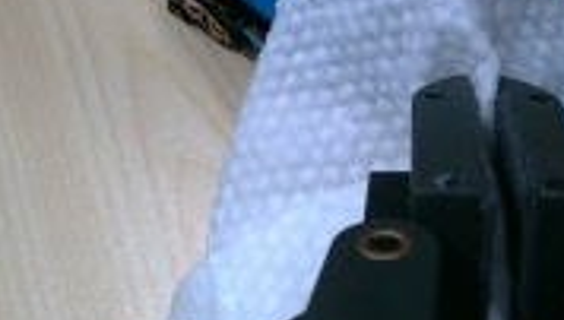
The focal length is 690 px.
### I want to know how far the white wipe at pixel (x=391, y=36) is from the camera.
9.2 centimeters from the camera.

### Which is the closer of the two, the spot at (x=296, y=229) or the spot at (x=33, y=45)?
The spot at (x=296, y=229) is closer.

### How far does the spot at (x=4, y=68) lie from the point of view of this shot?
Close to 19.9 centimeters.

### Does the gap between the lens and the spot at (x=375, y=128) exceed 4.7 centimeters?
Yes

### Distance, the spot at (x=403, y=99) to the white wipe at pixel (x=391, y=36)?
It's about 0.9 centimeters.

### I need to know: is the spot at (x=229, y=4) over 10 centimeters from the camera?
Yes

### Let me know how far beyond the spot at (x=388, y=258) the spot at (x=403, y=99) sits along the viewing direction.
Estimated 2.9 centimeters.

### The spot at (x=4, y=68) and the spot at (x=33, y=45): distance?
About 0.9 centimeters, straight-line.

